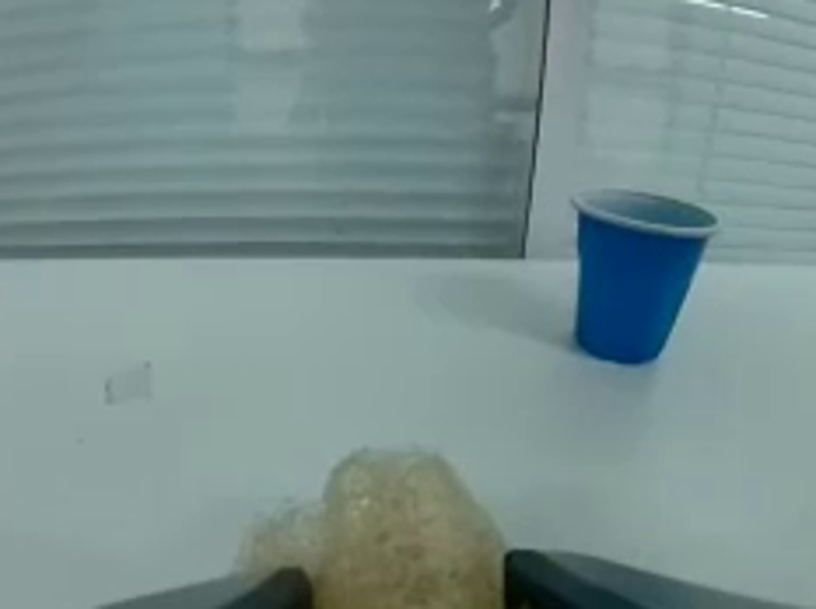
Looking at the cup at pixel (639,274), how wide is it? I'd say 2.1 in.
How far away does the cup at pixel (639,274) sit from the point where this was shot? Depth: 9.0 in.
